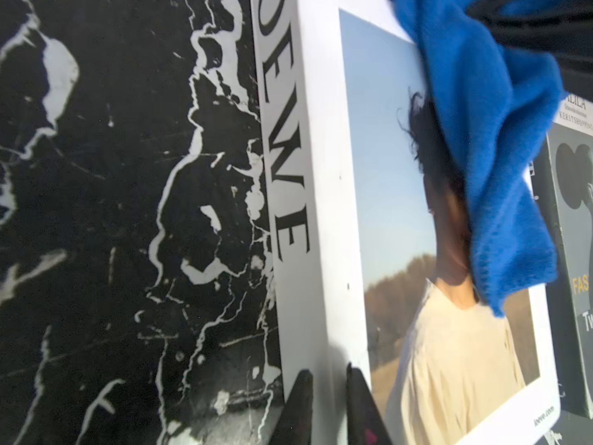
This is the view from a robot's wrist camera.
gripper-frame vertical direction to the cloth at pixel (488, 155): up
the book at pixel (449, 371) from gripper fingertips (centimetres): 6.7
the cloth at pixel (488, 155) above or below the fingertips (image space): above
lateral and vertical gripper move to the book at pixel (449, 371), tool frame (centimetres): right: 5.5, down: 2.8
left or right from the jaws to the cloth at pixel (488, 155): right
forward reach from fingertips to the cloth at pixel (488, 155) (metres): 0.068
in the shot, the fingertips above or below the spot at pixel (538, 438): above
